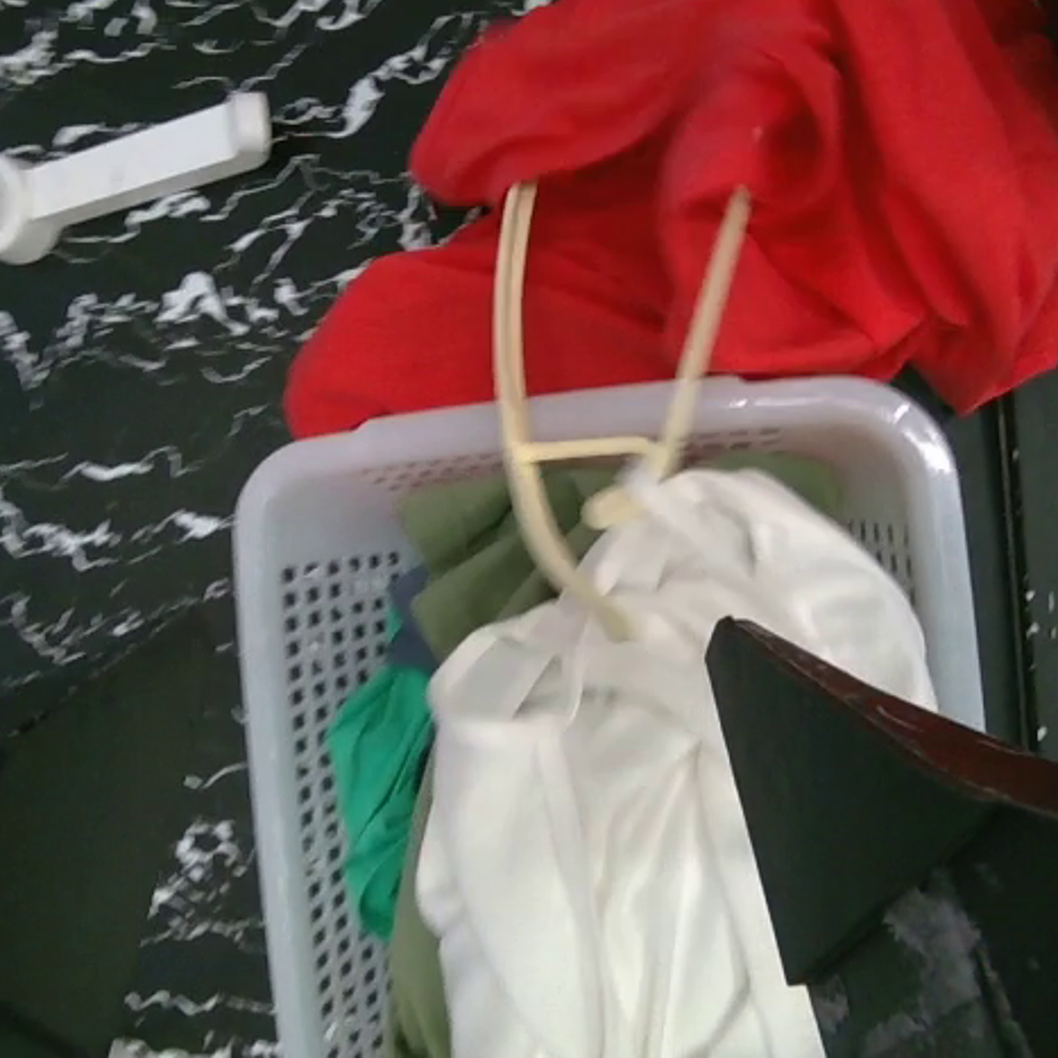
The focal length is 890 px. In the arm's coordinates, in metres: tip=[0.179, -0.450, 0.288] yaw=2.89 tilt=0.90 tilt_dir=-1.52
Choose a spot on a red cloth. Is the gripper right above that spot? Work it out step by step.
Red cloth: pixel (898, 116)
Spot straight below the gripper: (612, 579)
Error right in the image ≈ 0.083 m
Error up in the image ≈ 0.149 m
Image right, in the arm's axes = (cos(yaw), sin(yaw)) = (cos(2.89), sin(2.89)) = (-0.969, 0.249)
Image up, in the arm's axes = (-sin(yaw), cos(yaw)) = (-0.249, -0.969)
Move = error right × image right + error up × image up = 0.083 × (-0.969, 0.249) + 0.149 × (-0.249, -0.969) = (-0.118, -0.124) m
Goal = tip + move = (0.179, -0.450) + (-0.118, -0.124) = (0.061, -0.574) m
Length of the move = √((-0.118)² + (-0.124)²) = 0.171 m
Lined up (within 0.02 m)? 0.171 ≥ 0.02, so no
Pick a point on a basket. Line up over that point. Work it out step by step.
Basket: pixel (322, 547)
Spot straight below the gripper: (612, 579)
Error right in the image ≈ -0.140 m
Error up in the image ≈ 0.004 m
Image right, in the arm's axes = (cos(yaw), sin(yaw)) = (cos(2.89), sin(2.89)) = (-0.969, 0.249)
Image up, in the arm's axes = (-sin(yaw), cos(yaw)) = (-0.249, -0.969)
Move = error right × image right + error up × image up = -0.140 × (-0.969, 0.249) + 0.004 × (-0.249, -0.969) = (0.135, -0.039) m
Goal = tip + move = (0.179, -0.450) + (0.135, -0.039) = (0.314, -0.489) m
Length of the move = √(0.135² + (-0.039)²) = 0.141 m
Lined up already (within 0.02 m)? 0.141 ≥ 0.02, so no
